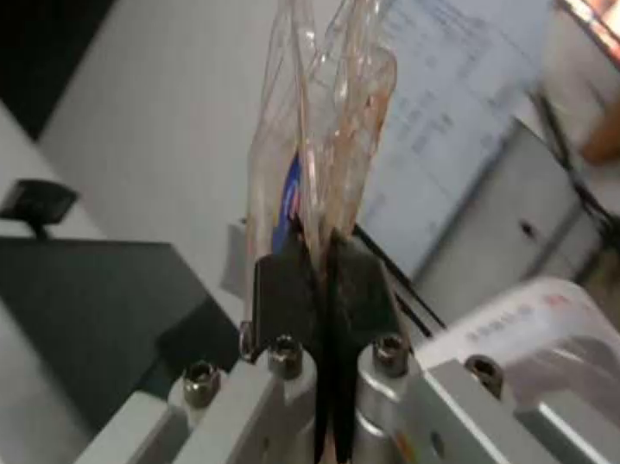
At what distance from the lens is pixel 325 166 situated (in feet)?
0.439

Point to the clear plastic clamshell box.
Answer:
(321,126)

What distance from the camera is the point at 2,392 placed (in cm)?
88.7

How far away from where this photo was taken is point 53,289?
956mm

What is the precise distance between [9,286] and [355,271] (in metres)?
0.994

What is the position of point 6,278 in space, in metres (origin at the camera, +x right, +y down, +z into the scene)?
(-0.665, 0.076, 0.865)

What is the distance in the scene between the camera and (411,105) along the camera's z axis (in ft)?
8.705

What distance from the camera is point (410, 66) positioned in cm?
264.1

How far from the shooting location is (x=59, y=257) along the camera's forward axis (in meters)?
1.052

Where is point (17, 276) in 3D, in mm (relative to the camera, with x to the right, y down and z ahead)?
(-660, 75, 893)

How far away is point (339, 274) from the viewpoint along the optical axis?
0.115 meters

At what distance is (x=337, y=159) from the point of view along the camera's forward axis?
0.135 m
